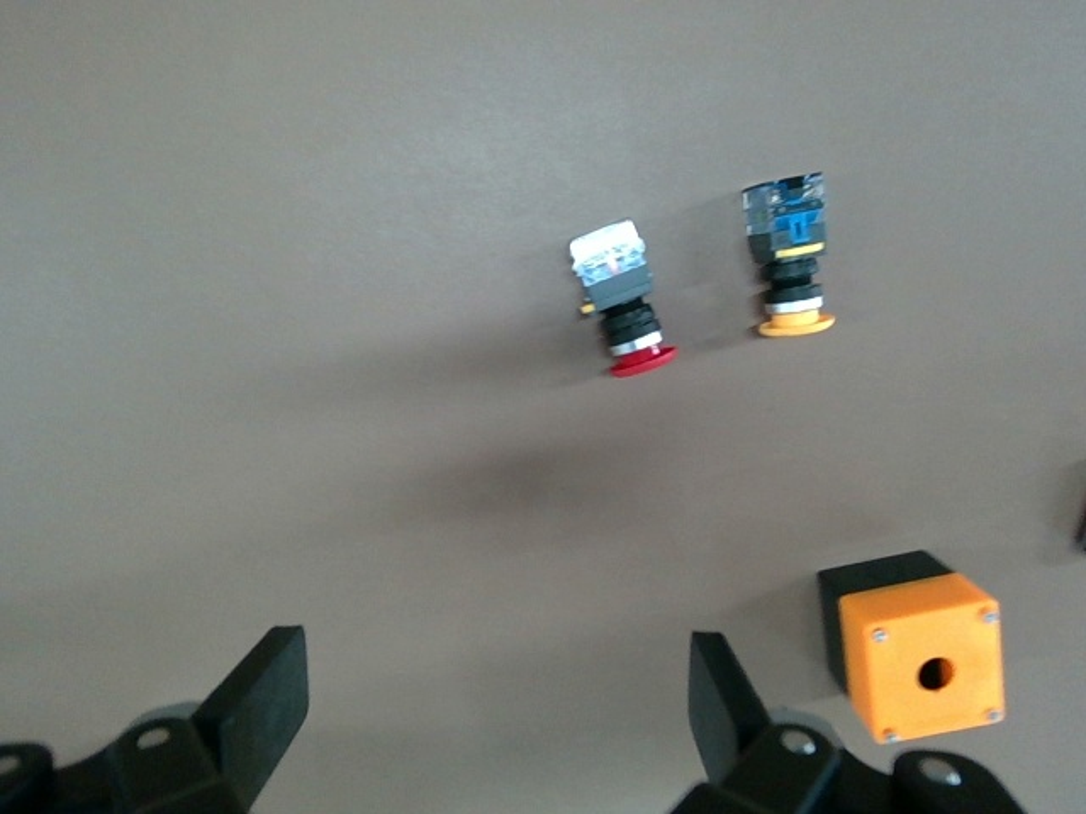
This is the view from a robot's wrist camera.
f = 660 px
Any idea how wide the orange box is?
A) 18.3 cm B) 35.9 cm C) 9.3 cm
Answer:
C) 9.3 cm
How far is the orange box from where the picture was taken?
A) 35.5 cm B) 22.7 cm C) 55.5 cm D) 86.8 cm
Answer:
A) 35.5 cm
